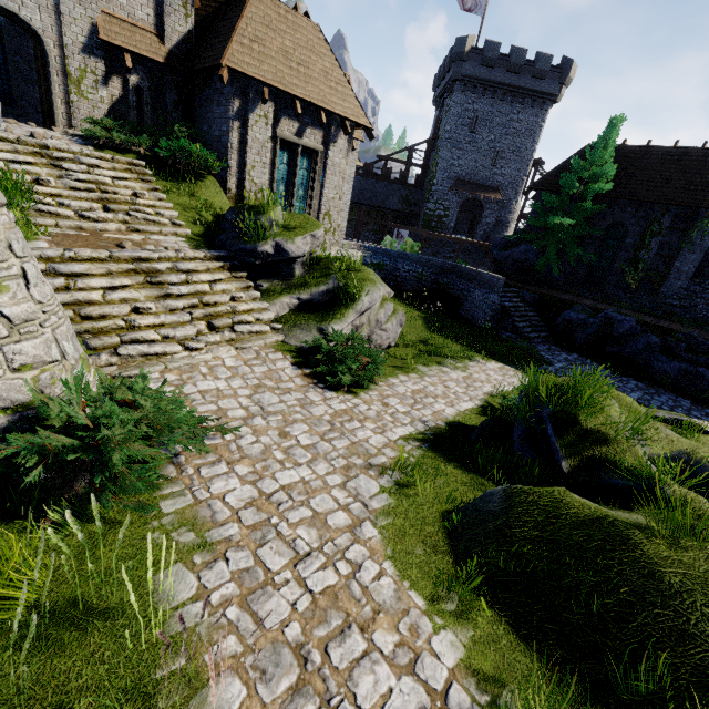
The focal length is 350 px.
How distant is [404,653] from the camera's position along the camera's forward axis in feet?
10.9

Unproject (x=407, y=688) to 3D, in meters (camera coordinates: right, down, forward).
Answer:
(0.45, 2.88, 3.06)

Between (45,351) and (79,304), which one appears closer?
(45,351)

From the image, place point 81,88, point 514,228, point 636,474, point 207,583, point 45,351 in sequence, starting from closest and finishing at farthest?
point 207,583, point 45,351, point 636,474, point 81,88, point 514,228

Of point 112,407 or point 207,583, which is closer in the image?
point 207,583

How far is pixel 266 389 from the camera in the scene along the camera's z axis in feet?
24.2

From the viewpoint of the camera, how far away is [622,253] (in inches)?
863

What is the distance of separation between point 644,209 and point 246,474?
86.9 ft

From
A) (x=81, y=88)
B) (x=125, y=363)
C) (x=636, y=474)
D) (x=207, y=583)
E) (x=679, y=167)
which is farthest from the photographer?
(x=679, y=167)

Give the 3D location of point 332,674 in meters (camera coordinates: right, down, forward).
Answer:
(-0.19, 2.75, 3.05)

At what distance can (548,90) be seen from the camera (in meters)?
34.3

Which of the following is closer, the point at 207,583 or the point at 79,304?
the point at 207,583

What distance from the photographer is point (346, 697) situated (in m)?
2.92

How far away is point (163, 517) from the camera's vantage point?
13.4 ft

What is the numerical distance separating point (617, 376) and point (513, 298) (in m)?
6.18

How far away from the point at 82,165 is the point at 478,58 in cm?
3818

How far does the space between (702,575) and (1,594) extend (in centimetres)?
651

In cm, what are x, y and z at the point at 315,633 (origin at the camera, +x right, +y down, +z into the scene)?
(-37, 261, 332)

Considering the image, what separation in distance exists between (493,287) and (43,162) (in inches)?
710

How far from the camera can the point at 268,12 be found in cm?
1298

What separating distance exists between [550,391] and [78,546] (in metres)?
7.17

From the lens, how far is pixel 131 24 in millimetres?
11984

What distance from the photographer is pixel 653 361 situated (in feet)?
50.6
